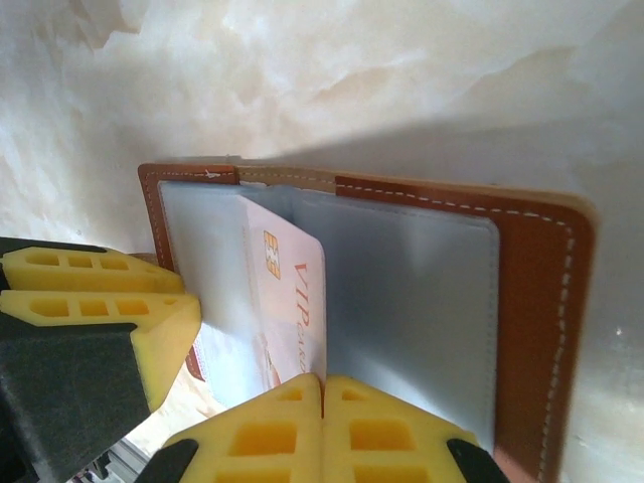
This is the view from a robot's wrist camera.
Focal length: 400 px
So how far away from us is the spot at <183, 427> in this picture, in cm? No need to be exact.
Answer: 23 cm
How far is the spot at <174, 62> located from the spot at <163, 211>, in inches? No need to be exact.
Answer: 2 in
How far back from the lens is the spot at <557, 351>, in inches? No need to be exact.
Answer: 3 in
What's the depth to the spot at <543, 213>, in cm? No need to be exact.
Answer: 8 cm
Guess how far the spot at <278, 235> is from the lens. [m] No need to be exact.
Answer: 0.11 m
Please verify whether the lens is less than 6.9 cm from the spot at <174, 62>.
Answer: No
